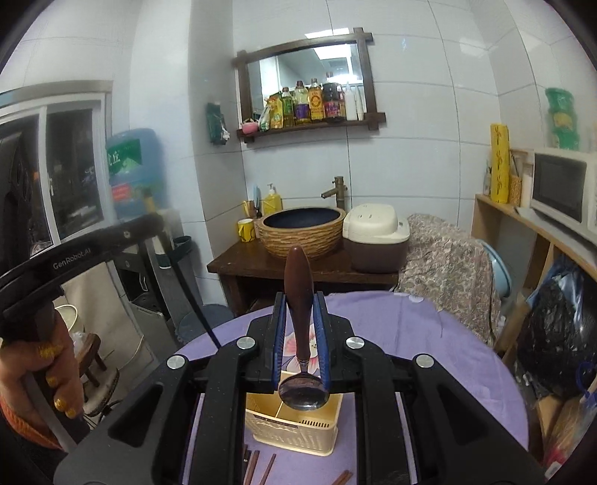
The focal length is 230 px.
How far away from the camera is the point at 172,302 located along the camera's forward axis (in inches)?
36.90

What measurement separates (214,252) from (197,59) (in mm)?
954

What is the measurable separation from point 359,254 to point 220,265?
1.917 feet

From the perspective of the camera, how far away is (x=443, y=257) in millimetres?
656

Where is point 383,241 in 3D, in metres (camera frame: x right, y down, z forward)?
(0.258, 0.002, 0.678)

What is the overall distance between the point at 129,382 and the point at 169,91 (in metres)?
1.536

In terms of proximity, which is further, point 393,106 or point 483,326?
point 393,106

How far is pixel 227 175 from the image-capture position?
1.105 m

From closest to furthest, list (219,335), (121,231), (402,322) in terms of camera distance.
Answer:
1. (121,231)
2. (402,322)
3. (219,335)

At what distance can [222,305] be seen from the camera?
3.558 feet

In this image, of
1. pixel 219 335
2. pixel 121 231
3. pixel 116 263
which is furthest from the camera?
pixel 116 263

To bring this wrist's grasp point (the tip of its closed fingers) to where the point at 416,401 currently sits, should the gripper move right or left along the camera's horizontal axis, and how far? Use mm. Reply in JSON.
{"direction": "right", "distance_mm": 36}

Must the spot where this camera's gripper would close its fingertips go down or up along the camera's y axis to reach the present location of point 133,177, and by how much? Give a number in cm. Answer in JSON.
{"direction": "up", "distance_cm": 30.1}

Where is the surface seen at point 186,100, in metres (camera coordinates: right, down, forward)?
(-0.490, -0.606, 0.768)

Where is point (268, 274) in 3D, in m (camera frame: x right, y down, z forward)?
(-0.121, 0.128, 0.880)

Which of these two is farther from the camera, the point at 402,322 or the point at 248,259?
the point at 248,259

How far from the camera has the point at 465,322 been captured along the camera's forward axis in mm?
664

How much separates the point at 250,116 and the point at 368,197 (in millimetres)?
775

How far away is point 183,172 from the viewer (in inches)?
35.32

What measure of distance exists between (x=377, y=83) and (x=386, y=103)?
0.373ft

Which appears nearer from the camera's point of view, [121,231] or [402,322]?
[121,231]

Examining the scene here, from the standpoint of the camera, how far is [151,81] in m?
0.763

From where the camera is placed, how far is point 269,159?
1191 millimetres

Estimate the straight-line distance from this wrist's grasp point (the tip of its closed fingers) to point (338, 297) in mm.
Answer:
497

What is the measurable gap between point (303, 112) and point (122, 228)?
105.0 cm

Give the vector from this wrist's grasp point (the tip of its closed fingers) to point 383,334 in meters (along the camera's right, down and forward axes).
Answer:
(0.192, 0.178, 0.341)

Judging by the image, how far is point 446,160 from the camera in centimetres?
92.8
